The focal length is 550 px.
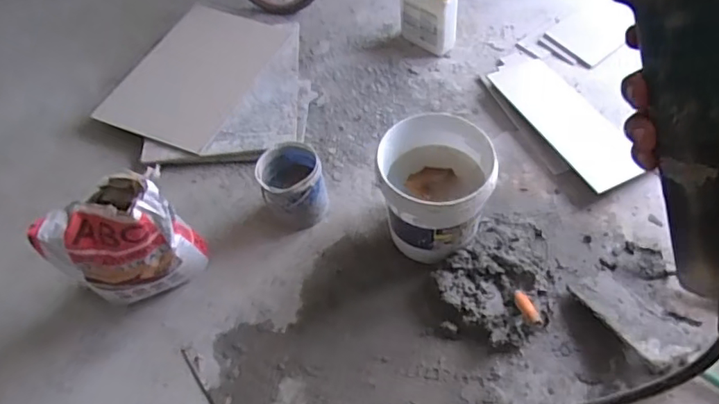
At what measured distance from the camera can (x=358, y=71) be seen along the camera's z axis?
6.290ft

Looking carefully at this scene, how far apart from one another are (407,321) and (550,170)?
64.7cm

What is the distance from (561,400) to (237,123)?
1206 millimetres

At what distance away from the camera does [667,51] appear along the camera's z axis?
0.873ft

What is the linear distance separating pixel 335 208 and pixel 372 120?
36.1 centimetres

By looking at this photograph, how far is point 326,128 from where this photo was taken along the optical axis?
70.69 inches

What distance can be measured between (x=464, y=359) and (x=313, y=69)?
1.10 meters

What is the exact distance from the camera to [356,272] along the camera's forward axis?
58.33 inches

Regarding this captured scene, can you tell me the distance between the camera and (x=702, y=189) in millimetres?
276

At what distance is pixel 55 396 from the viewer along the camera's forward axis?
1.36 metres

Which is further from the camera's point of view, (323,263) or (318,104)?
(318,104)

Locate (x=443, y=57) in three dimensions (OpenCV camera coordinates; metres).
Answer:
(0.303, -0.519, 1.946)

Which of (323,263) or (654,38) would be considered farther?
(323,263)

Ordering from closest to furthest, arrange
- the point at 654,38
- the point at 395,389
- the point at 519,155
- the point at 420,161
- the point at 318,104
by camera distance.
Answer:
the point at 654,38 → the point at 395,389 → the point at 420,161 → the point at 519,155 → the point at 318,104

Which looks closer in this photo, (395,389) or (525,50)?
(395,389)

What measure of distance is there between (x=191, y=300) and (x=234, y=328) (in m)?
0.16

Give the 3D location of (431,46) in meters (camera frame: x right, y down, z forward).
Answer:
(0.257, -0.555, 1.927)

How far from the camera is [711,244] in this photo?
284 millimetres

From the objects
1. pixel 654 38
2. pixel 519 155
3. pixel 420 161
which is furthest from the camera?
pixel 519 155

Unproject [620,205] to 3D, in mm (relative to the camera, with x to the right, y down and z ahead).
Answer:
(754, 11, 1512)

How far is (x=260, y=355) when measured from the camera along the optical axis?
1.41m

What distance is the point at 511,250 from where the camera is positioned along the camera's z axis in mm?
1415

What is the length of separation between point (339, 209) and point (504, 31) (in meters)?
0.94
